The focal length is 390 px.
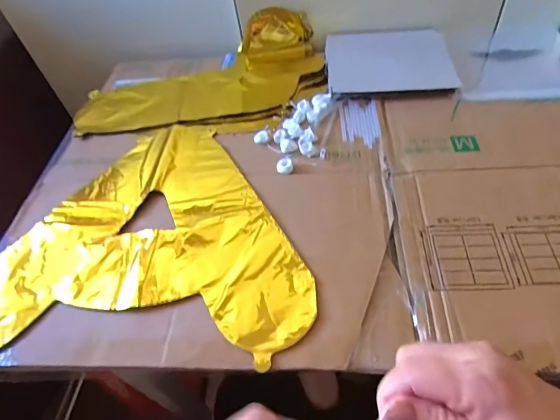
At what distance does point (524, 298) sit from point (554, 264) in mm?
58

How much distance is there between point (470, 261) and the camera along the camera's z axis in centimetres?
41.4

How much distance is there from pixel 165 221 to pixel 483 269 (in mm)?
368

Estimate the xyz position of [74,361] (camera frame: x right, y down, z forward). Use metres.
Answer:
(-0.203, 0.151, 0.399)

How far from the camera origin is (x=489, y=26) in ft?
2.277

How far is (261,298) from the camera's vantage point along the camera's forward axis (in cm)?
41.4

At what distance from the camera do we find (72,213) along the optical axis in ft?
1.685

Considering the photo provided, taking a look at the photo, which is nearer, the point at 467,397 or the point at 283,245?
the point at 467,397

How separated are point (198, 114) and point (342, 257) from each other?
351mm

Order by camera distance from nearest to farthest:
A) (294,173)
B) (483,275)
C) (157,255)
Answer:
(483,275), (157,255), (294,173)

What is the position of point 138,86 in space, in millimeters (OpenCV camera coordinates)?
(-255, -224, 721)

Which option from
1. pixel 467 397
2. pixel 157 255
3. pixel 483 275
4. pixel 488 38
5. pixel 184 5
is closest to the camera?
pixel 467 397

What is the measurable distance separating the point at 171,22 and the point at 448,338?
3.442 ft

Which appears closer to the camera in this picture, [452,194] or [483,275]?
[483,275]

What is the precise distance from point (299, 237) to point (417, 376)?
25.4 centimetres

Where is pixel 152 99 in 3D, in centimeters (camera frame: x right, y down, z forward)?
(-21.8, -18.9, 68.2)

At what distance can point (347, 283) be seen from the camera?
1.359 ft

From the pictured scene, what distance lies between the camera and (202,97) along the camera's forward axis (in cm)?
66.7

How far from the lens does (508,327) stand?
1.210 ft

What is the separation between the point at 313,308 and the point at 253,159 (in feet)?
0.775

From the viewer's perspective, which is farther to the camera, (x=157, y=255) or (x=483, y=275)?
(x=157, y=255)

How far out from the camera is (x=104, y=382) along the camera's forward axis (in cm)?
75.3

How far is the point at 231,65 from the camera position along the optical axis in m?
0.739
